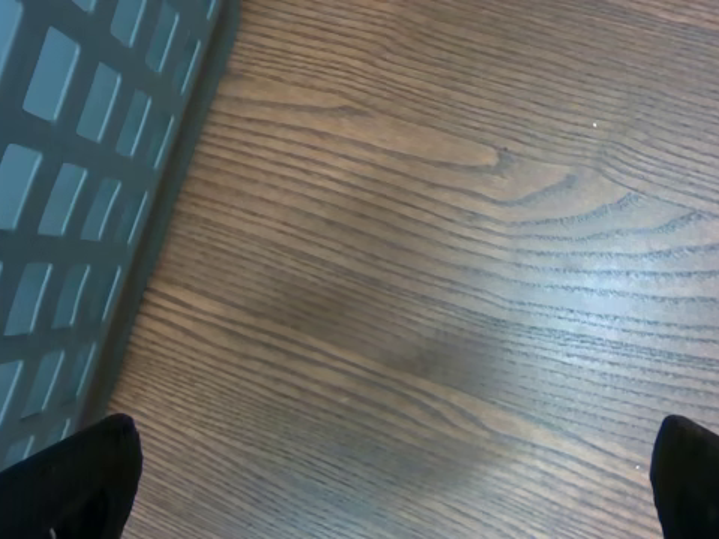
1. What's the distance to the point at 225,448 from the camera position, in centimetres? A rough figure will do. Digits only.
26
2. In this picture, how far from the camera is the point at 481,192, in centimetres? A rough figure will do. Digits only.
24
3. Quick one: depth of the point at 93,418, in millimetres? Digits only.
256
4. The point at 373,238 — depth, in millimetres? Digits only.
252
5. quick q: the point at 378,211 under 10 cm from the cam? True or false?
false
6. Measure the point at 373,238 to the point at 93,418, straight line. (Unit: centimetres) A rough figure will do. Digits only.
17
